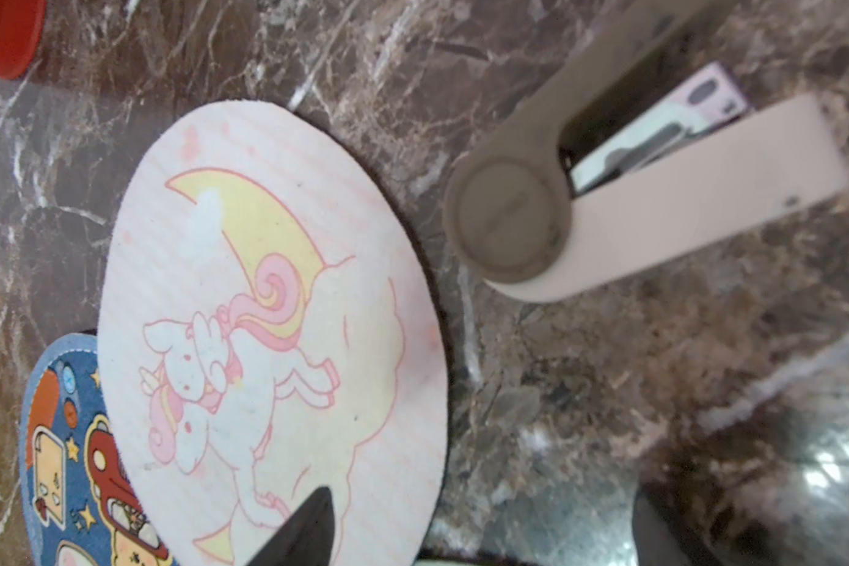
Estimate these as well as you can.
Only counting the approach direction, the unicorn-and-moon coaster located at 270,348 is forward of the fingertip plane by 5.3 cm.
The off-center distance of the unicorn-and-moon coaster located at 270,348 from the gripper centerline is 7.7 cm left.
